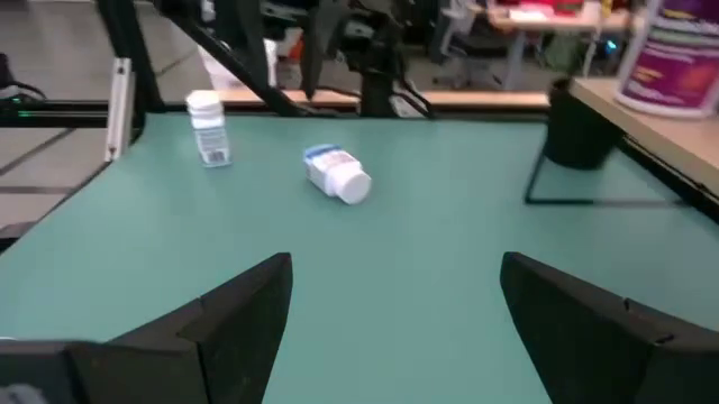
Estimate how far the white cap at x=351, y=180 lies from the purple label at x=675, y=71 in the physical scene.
Somewhere around 0.277 m.

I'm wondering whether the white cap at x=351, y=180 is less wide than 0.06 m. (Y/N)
Y.

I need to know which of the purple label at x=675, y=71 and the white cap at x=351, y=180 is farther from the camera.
That would be the white cap.

